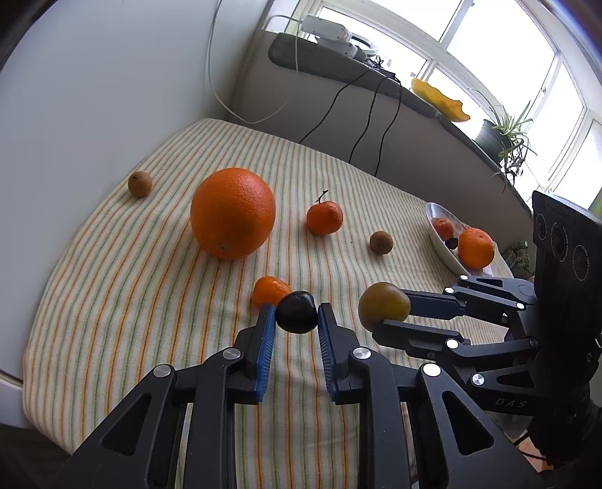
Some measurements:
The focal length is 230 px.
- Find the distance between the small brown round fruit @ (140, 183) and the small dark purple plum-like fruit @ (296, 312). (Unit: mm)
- Straight line: 178 mm.
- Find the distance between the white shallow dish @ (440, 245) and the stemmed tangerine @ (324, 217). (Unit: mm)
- Straight line: 183 mm.
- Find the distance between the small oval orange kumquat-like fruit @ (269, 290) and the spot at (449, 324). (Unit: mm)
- Straight line: 214 mm.
